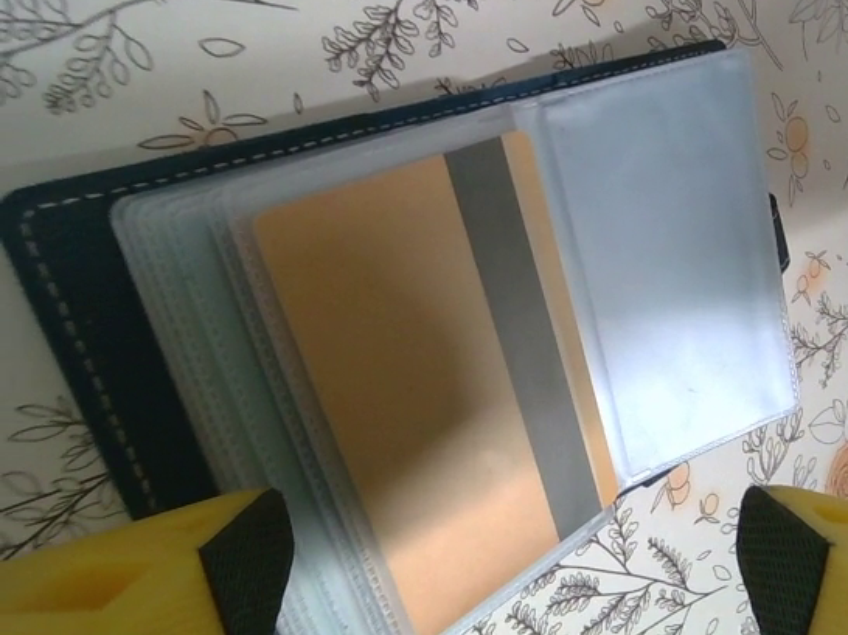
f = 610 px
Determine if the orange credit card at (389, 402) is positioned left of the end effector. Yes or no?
yes

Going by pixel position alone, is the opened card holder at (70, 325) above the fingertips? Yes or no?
Yes.

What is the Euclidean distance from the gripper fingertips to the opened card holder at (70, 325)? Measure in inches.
The gap is 2.8 in.

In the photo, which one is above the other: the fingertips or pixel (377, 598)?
The fingertips appear above pixel (377, 598) in the photo.

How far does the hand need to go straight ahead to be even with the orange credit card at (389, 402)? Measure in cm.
About 1.9 cm.

